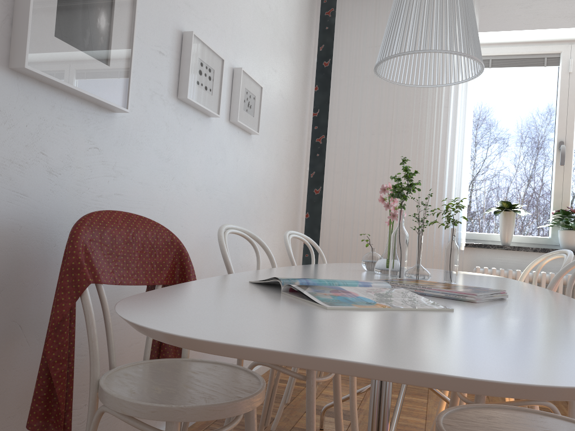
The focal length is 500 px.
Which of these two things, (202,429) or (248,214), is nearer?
(202,429)

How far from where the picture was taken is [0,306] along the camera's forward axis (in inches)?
49.5

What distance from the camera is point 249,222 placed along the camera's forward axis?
112 inches

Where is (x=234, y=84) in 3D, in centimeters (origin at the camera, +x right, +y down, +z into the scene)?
(-26, -65, 251)

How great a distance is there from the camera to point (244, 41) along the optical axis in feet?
8.65

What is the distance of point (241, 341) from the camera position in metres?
0.53

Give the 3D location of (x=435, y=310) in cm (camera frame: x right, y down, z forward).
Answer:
(27, 17, 91)

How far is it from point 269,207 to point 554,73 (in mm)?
2349

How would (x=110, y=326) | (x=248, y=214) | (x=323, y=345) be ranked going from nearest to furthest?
(x=323, y=345), (x=110, y=326), (x=248, y=214)

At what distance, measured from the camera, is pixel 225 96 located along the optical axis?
2457 mm

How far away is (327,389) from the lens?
9.70 ft

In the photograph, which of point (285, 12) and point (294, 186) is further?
point (294, 186)

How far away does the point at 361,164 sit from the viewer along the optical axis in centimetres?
373

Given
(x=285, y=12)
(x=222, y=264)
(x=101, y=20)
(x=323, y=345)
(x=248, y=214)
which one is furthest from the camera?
(x=285, y=12)

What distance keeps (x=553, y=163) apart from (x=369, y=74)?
1483mm

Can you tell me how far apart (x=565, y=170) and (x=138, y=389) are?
11.3 ft

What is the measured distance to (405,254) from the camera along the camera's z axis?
167cm

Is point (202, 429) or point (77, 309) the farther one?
point (202, 429)

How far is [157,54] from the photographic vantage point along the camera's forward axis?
1866 mm

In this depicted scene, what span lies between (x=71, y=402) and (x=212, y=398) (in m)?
0.39

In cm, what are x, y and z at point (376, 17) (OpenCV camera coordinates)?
(67, -148, 377)

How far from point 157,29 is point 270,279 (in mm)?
1218

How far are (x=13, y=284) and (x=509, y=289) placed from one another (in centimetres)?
144
